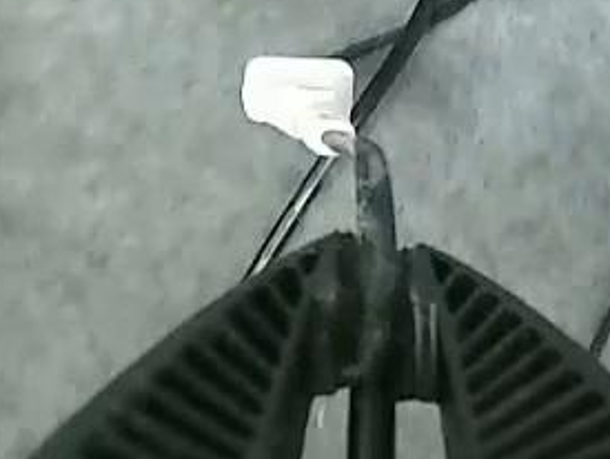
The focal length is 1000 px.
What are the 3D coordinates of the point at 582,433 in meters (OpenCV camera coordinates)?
(0.026, 0.019, 0.095)

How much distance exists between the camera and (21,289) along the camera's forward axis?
0.29 metres

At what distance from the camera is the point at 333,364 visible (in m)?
0.12

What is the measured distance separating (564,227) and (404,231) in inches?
1.94

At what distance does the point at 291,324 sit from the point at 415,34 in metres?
0.18

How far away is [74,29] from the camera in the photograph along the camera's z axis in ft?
0.90

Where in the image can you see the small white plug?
[300,100]

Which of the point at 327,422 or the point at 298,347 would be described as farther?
the point at 327,422

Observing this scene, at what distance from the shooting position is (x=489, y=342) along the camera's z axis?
11.1 centimetres

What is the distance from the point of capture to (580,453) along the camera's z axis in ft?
0.31

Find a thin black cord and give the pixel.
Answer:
(369, 189)

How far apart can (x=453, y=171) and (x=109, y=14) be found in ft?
0.35

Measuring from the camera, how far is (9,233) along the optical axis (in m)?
0.28

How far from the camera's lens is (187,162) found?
285 mm

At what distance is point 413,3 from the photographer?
0.28m

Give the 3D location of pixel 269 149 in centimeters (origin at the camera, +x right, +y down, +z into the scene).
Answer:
(-1.0, -2.2, 28.6)

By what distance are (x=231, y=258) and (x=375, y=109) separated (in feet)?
0.19

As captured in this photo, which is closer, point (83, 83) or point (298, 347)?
point (298, 347)

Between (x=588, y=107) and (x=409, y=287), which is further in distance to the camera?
(x=588, y=107)
